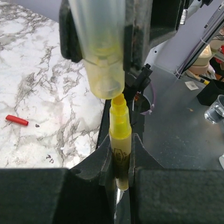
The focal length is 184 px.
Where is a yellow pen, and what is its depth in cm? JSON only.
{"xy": [120, 128], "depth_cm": 8.4}
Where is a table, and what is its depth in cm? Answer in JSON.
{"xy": [28, 70], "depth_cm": 48.6}
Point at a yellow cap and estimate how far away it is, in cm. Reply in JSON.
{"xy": [101, 56], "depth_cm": 4.9}
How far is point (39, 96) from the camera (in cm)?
45.5
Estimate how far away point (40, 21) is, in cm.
63.4
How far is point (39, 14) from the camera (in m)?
0.66
